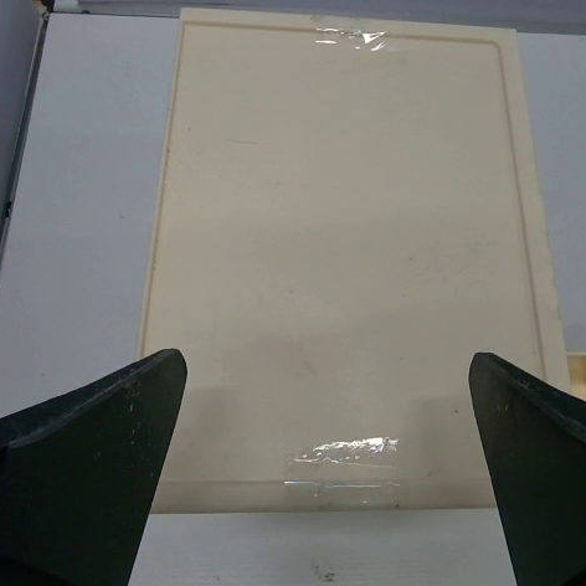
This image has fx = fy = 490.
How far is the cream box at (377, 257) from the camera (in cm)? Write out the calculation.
Physical size: about 16.7 cm
Edge pixels: (150, 262), (549, 254)
Size in pixels = sqrt((549 - 150)^2 + (262 - 254)^2) = 399 px
Depth = focal length * physical size / size in pixels = 490 * 16.7 / 399 = 20.5 cm
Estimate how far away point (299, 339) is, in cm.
18.9
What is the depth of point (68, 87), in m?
0.50
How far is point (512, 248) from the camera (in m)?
0.21
